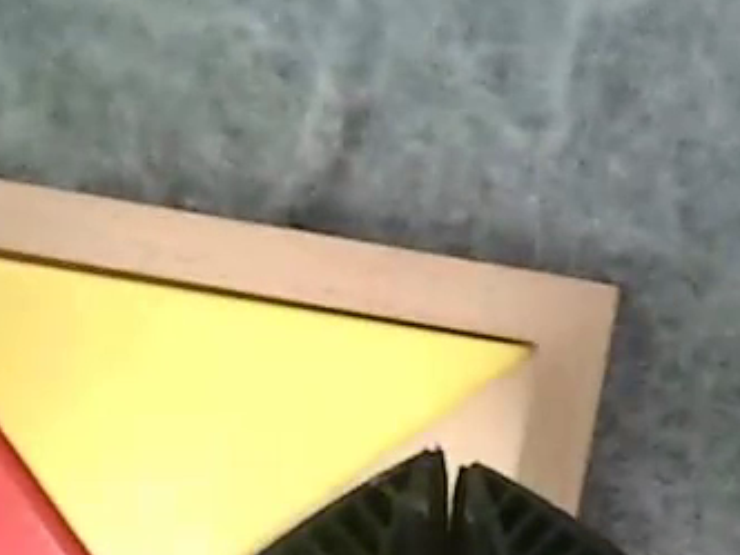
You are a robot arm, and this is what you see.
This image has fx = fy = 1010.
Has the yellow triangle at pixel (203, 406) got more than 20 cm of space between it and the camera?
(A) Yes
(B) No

B

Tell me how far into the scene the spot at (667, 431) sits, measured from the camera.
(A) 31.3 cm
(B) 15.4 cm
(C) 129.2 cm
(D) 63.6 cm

B

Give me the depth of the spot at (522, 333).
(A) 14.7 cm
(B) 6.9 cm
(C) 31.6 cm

A

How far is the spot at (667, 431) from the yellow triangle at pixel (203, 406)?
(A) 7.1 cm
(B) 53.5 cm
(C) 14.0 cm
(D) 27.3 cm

A

